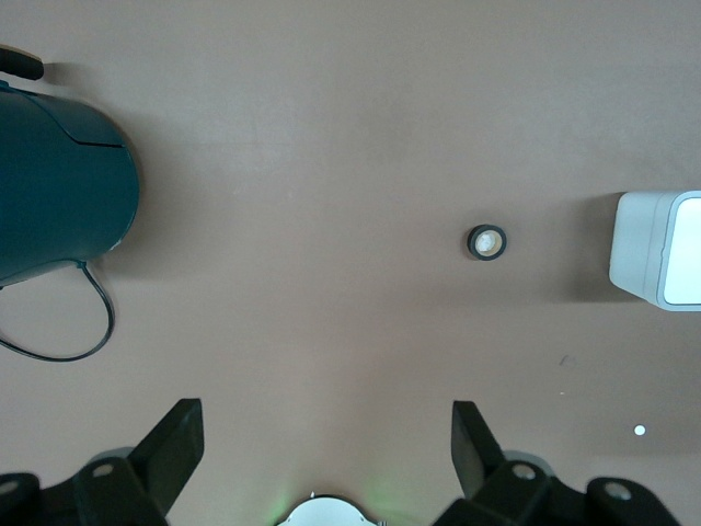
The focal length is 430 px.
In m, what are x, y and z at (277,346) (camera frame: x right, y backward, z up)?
(-0.120, -0.670, -0.125)

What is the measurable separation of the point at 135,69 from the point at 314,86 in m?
0.250

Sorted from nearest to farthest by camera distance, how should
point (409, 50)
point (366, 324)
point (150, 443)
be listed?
point (150, 443) < point (409, 50) < point (366, 324)

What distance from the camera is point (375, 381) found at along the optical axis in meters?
0.681

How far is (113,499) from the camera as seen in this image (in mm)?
96

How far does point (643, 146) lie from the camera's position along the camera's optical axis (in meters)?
0.599

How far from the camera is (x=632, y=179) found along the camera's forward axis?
0.609 metres

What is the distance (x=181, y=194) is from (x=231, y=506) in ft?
1.767

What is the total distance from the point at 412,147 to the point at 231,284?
337 millimetres

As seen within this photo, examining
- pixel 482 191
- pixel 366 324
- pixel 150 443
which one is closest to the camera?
pixel 150 443

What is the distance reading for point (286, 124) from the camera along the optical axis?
1.963ft

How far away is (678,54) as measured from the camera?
574 mm

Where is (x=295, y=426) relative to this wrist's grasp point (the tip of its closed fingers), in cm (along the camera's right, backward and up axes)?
(-8.7, -53.6, -20.1)

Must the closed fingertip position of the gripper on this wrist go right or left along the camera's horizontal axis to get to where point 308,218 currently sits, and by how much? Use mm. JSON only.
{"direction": "left", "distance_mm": 57}

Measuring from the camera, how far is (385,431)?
700 mm

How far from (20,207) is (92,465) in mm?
384

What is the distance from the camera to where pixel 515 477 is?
0.338 ft

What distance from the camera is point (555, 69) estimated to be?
0.579 m

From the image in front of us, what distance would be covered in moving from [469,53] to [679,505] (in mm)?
825

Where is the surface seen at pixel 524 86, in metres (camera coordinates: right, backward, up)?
(0.236, -0.584, 0.252)

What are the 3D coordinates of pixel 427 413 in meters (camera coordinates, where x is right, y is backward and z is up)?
(0.121, -0.693, -0.239)

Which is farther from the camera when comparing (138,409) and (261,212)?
(138,409)

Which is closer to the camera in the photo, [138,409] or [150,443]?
[150,443]

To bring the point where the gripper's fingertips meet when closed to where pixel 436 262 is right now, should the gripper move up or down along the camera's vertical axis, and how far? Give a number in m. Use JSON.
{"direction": "up", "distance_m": 0.070}

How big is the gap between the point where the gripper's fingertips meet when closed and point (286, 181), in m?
0.496

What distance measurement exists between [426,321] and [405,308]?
39 millimetres
